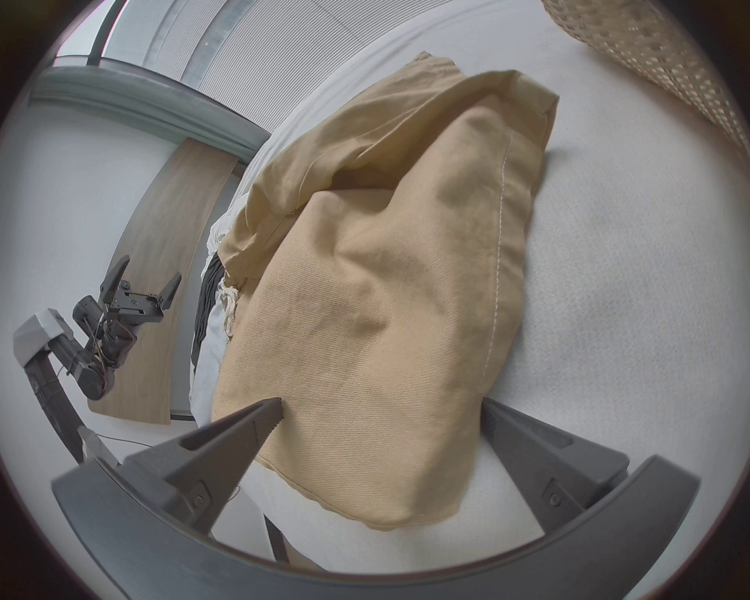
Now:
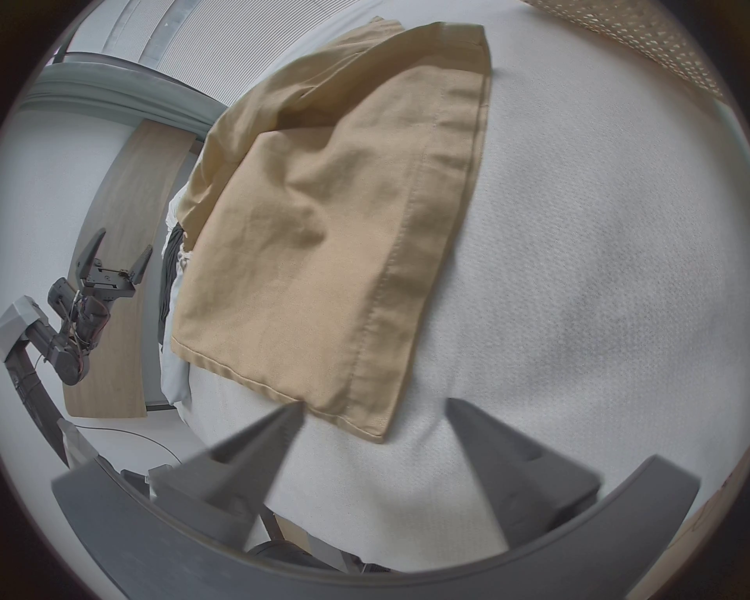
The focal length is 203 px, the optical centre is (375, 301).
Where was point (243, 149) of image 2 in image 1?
[291, 206]
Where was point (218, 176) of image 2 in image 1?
[263, 225]
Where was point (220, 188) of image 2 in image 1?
[267, 240]
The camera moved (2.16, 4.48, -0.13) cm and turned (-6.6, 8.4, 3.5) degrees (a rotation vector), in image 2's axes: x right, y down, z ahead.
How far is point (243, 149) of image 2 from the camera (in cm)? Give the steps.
Same point in image 1: (291, 206)
Lens distortion: too large to triangulate
Depth: about 12.4 cm
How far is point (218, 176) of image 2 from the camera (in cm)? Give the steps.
Same point in image 1: (263, 225)
Lens distortion: too large to triangulate
Depth: about 15.5 cm
